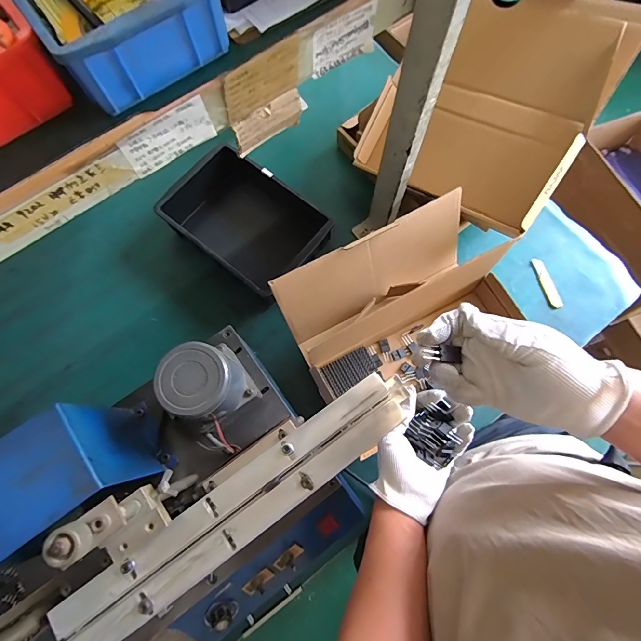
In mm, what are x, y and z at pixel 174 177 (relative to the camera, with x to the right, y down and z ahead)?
(-302, -297, 763)

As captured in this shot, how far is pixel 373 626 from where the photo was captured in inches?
12.91

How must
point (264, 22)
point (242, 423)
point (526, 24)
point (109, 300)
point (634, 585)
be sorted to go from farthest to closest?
point (109, 300), point (526, 24), point (242, 423), point (264, 22), point (634, 585)

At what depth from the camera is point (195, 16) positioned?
0.28 metres

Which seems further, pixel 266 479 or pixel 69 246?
pixel 69 246

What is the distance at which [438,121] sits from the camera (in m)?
0.66

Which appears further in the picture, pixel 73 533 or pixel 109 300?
pixel 109 300

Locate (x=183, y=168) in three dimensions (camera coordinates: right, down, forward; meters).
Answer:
(-0.278, -0.307, 0.746)

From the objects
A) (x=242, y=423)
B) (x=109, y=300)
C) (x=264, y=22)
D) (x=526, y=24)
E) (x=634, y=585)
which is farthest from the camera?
(x=109, y=300)

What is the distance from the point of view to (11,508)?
0.34m

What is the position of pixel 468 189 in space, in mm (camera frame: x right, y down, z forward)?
(266, -236, 662)

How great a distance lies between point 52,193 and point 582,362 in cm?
44.0

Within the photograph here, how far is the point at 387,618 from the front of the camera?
0.33 meters

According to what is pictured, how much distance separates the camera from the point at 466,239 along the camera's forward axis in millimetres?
777

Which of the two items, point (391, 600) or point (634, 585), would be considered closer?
point (634, 585)

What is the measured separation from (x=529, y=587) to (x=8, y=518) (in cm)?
43.5

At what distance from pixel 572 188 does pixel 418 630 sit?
3.613 ft

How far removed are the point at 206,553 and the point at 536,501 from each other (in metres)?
0.29

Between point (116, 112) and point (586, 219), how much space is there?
3.781ft

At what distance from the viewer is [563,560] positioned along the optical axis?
25.5 centimetres

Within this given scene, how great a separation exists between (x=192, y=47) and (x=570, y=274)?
0.76 m

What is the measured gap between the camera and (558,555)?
259 millimetres

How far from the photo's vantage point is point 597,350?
50.93 inches
